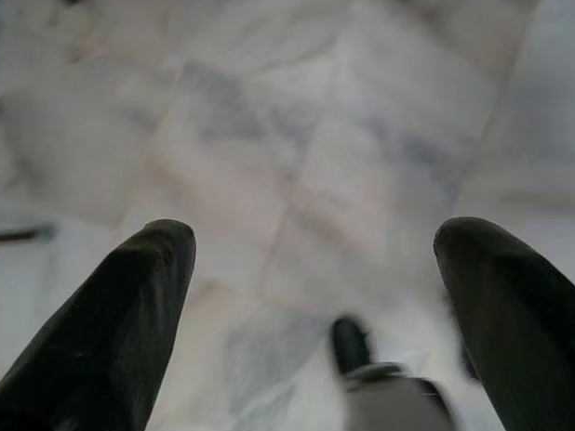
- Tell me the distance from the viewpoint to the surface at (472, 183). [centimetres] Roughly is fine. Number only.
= 67
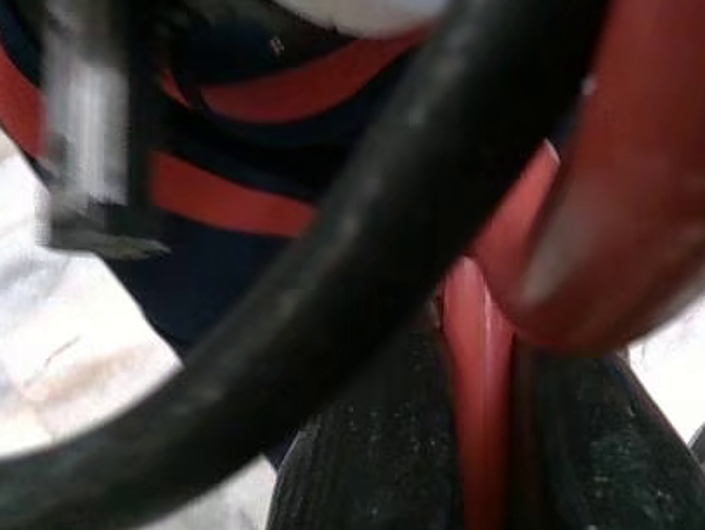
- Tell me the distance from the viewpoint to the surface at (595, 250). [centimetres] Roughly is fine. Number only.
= 7
